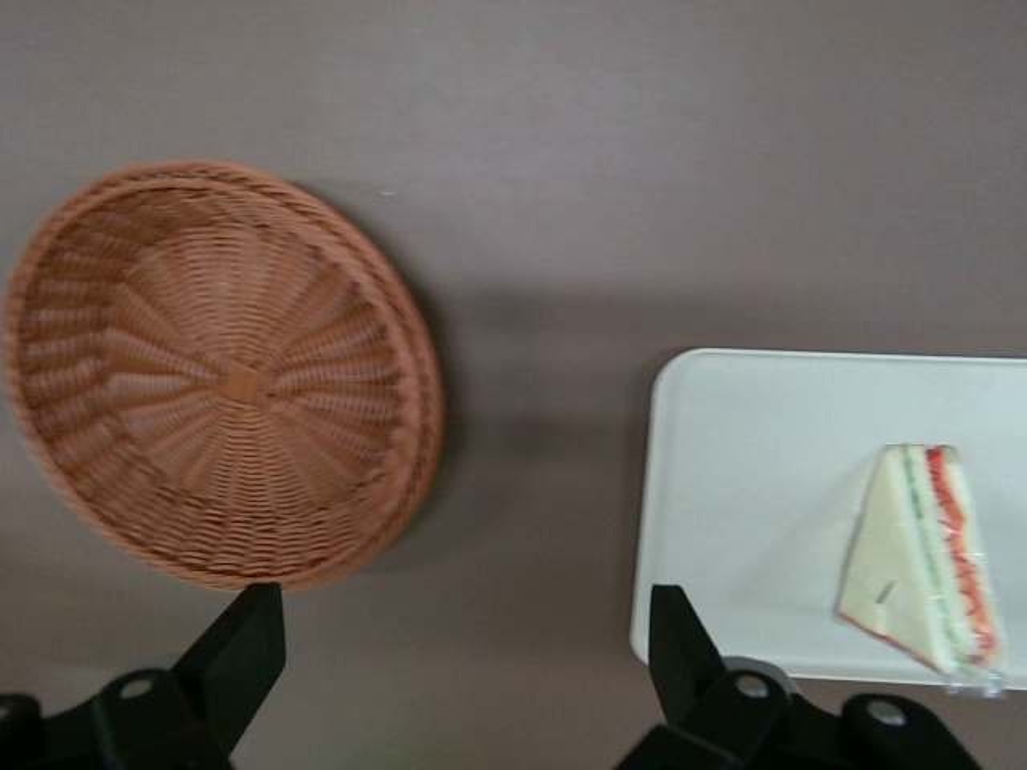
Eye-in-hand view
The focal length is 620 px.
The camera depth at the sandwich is 0.40 meters.
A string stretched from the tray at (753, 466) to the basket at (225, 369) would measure 0.38 meters.
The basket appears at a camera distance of 0.44 meters.
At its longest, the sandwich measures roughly 0.15 meters.
